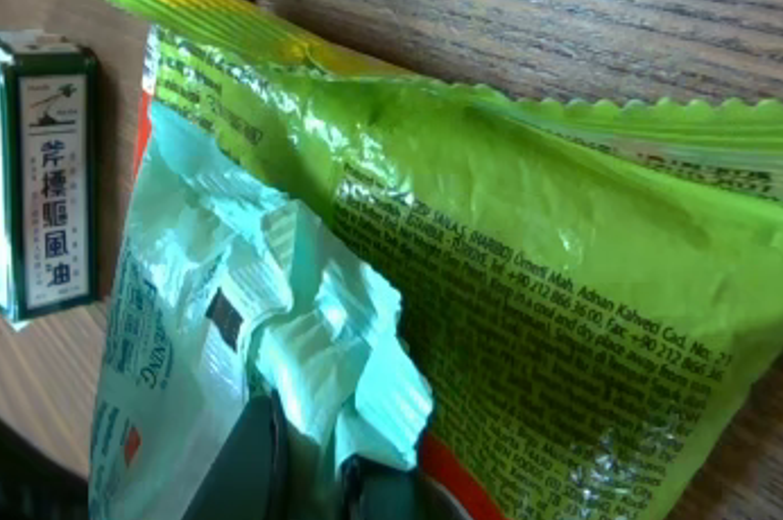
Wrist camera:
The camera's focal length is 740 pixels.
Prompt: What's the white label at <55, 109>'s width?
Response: About 2.0 cm

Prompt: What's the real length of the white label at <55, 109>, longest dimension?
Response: About 8.1 cm

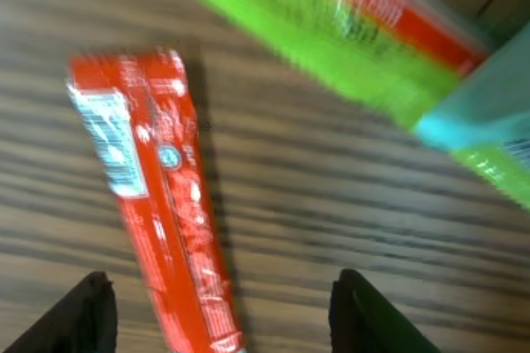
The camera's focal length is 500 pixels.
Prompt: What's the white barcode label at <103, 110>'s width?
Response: About 1.2 cm

